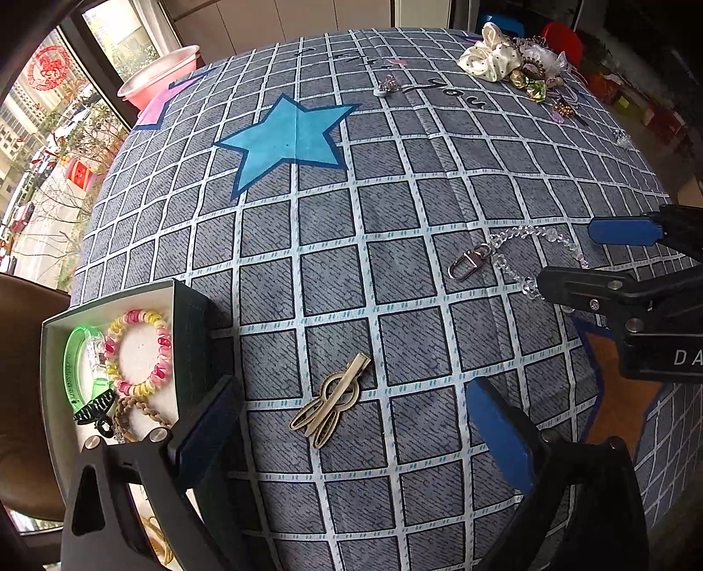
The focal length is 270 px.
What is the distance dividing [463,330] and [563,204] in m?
0.140

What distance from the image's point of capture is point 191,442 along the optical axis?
0.208 feet

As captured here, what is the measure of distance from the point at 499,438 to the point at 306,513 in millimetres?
112

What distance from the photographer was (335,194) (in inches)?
6.53

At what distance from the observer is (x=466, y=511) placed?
10.8cm

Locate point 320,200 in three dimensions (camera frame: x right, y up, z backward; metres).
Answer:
(-0.022, 0.065, -0.166)

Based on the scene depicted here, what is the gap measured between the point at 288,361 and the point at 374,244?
0.264 ft

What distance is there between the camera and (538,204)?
15.5 centimetres

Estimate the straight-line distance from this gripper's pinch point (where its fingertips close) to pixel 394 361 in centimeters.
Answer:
2.2

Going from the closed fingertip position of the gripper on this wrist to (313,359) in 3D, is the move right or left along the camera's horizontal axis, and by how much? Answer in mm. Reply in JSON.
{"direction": "left", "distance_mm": 21}

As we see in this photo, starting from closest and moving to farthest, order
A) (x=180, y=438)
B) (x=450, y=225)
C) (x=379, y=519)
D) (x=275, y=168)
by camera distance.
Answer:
(x=180, y=438), (x=379, y=519), (x=450, y=225), (x=275, y=168)

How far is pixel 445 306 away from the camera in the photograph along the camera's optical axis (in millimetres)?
141

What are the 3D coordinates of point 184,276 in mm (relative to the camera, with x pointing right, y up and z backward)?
(-116, 16, -159)

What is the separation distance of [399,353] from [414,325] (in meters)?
0.017

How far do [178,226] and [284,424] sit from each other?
16.1 cm

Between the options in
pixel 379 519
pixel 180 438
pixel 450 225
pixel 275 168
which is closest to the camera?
pixel 180 438

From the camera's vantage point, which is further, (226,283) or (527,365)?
(226,283)

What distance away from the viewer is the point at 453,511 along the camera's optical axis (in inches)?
4.29

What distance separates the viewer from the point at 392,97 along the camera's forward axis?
196 millimetres

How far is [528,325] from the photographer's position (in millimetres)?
134

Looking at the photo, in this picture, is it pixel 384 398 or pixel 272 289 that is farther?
pixel 272 289

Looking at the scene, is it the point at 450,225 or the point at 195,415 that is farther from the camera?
the point at 450,225

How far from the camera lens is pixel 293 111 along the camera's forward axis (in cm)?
19.8

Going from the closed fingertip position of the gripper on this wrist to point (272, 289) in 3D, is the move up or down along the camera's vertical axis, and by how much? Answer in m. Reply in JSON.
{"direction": "up", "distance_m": 0.041}

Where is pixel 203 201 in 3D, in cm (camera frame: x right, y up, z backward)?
(-11.8, 7.7, -17.7)

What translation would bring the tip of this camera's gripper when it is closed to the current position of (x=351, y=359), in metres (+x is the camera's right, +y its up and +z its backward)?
(-0.002, 0.005, -0.007)

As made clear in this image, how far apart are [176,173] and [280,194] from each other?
125mm
